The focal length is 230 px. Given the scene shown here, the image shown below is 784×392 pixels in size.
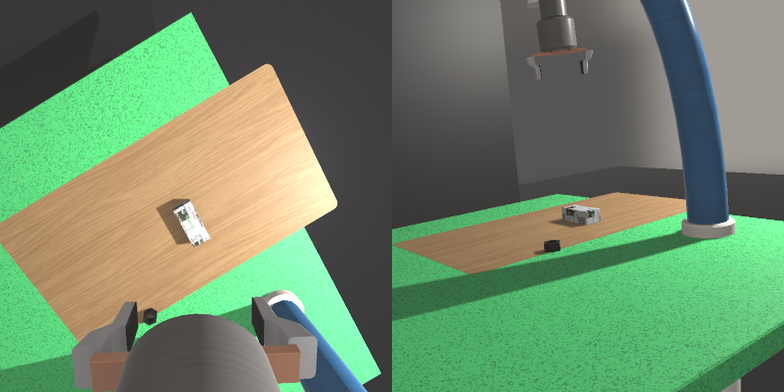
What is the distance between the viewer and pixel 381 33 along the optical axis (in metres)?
1.07

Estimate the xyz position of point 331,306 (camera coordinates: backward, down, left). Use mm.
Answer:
(-499, 236, -290)

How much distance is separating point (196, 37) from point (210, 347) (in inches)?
17.86

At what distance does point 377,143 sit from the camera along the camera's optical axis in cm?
114.4

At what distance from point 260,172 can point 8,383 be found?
65.3 cm

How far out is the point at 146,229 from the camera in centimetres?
44.2

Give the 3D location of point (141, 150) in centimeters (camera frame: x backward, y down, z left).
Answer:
(-42.1, -8.2, 9.9)

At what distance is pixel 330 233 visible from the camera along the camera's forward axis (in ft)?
3.92

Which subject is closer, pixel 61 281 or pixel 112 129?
pixel 112 129

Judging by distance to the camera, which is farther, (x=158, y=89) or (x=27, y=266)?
(x=27, y=266)

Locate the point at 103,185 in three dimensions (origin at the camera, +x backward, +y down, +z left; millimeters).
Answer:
(-424, -20, 169)

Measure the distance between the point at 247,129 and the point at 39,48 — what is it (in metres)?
0.54

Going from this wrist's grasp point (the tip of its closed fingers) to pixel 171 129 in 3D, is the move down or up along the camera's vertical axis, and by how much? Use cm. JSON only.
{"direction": "up", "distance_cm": 20.1}

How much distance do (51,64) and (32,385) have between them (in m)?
0.76

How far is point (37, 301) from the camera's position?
1.465 feet

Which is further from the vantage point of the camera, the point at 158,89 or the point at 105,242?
the point at 105,242

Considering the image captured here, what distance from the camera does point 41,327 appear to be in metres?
0.46

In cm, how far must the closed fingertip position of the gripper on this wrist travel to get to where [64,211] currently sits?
35.9

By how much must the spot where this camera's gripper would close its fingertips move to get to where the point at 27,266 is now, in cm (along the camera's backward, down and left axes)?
(-27.0, 5.0, 31.4)

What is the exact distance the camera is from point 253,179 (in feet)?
1.46

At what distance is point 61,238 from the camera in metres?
0.43

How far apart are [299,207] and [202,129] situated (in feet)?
0.80

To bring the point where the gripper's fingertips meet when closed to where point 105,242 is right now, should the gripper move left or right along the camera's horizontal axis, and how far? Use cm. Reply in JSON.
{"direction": "left", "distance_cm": 17.0}

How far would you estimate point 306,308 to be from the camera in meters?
0.49

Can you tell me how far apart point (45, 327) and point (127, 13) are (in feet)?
2.52
